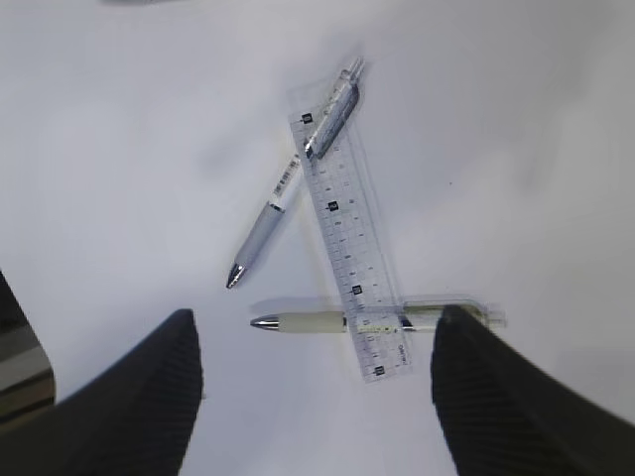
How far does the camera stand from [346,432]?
11.87 inches

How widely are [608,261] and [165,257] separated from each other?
262 mm

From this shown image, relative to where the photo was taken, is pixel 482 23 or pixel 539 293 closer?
pixel 482 23

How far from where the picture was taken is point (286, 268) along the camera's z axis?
287 millimetres

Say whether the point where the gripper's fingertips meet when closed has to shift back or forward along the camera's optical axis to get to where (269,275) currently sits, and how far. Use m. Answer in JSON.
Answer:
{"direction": "forward", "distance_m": 0.166}

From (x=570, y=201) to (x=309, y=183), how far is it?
0.502 ft

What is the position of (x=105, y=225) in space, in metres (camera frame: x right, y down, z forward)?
(-0.123, 0.004, 0.281)

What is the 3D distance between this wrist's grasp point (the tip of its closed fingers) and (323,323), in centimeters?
16.8

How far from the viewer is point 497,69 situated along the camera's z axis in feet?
0.90

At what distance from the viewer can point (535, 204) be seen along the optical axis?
0.29 m

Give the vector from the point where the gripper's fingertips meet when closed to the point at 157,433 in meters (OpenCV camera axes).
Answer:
(-0.029, 0.014, -0.030)

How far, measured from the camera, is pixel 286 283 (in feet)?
0.95

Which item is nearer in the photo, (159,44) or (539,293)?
(159,44)

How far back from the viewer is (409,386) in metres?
0.30

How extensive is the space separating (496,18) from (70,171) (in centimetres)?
25.2

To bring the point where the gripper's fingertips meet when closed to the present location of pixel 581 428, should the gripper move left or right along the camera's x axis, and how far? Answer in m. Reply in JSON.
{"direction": "right", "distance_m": 0.038}

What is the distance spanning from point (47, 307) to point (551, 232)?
298 mm

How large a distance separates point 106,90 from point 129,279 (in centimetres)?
10.7

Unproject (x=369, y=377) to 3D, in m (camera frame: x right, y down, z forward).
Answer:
(0.030, 0.096, 0.297)

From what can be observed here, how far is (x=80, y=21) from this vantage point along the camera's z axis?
0.27m

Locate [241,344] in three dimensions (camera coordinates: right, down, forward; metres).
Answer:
(-0.047, 0.075, 0.292)

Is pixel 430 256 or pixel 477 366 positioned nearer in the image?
pixel 477 366

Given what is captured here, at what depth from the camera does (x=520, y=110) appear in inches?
10.97

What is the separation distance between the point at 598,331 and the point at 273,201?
0.694 feet

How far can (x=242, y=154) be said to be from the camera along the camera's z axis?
0.911 ft
